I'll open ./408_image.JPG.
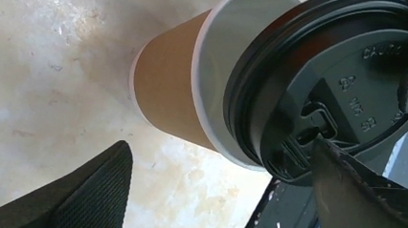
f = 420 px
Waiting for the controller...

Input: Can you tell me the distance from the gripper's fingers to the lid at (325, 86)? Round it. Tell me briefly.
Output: The gap is 4 centimetres.
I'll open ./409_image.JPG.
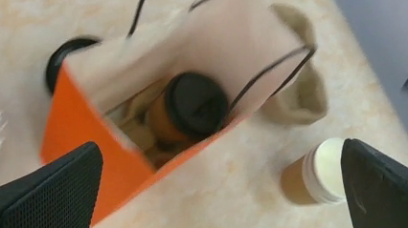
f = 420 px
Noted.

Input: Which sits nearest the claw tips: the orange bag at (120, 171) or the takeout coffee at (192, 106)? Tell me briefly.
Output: That would be the orange bag.
